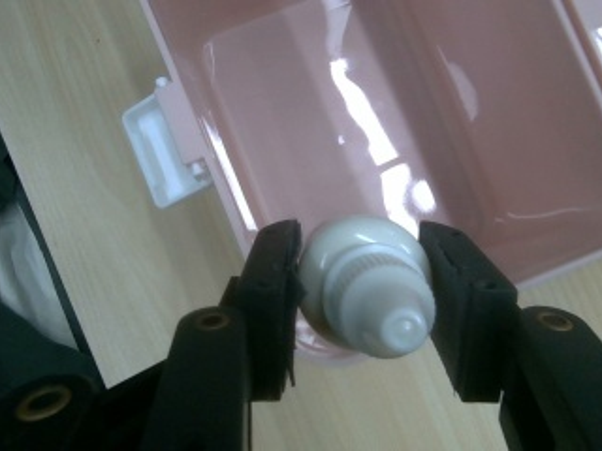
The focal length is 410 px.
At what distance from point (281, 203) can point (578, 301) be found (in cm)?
22.5

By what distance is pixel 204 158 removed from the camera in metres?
0.160

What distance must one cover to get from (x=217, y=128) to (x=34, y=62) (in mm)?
136

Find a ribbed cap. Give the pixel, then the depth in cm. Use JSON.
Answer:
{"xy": [369, 282], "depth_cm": 7.5}

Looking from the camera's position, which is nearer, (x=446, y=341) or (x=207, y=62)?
(x=446, y=341)

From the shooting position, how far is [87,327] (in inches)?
11.09

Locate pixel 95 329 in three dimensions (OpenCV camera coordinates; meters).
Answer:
(-0.139, 0.071, 0.282)

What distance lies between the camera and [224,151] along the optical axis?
28.8 centimetres

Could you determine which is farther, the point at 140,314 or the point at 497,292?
the point at 140,314

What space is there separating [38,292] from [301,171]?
0.263m

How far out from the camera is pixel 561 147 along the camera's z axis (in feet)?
0.658

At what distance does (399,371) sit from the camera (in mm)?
281

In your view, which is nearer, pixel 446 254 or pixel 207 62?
pixel 446 254

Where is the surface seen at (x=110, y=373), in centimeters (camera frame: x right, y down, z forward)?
(-12.8, 10.0, 28.0)

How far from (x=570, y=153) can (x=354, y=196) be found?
13.3 cm

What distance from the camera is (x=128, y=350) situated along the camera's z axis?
281 mm

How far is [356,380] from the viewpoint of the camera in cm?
28.1

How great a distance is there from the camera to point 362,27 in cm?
29.0
